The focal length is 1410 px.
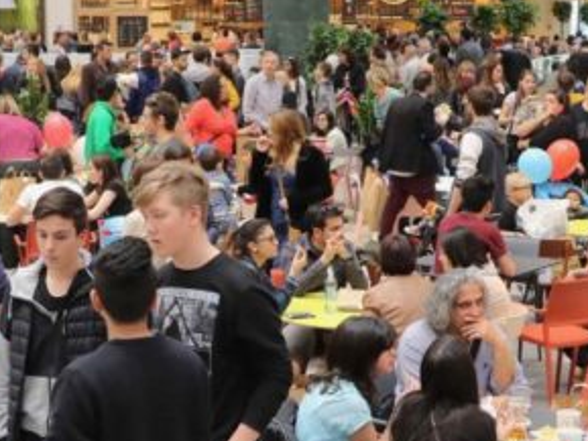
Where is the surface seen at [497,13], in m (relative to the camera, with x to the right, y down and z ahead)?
(3.00, -3.05, 20.92)

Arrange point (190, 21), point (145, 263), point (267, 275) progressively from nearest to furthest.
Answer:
point (145, 263) < point (267, 275) < point (190, 21)

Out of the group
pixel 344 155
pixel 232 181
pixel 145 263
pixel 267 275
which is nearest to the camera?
pixel 145 263

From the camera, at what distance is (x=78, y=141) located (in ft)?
35.5

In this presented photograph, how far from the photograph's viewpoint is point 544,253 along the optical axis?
8515mm

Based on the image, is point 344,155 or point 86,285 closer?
point 86,285

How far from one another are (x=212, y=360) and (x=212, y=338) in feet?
0.24

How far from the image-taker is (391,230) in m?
10.2

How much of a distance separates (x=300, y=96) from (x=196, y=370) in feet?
35.0

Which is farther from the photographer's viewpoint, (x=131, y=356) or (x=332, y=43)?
(x=332, y=43)

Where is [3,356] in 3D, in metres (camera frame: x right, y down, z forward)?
(-1.04, 0.49, 5.00)

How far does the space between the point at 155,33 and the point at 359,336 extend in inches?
692

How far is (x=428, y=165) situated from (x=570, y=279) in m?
2.70

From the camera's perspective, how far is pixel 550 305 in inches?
286

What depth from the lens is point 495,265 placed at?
296 inches

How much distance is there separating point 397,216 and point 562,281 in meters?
2.84

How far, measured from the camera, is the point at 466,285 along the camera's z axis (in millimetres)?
5396

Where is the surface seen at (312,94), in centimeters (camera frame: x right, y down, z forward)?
(20, -141, 1589)

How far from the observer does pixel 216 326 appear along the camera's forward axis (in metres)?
4.00

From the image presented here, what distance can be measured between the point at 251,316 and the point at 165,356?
1.67 feet

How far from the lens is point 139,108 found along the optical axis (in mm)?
13509

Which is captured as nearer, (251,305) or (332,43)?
(251,305)

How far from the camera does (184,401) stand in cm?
355
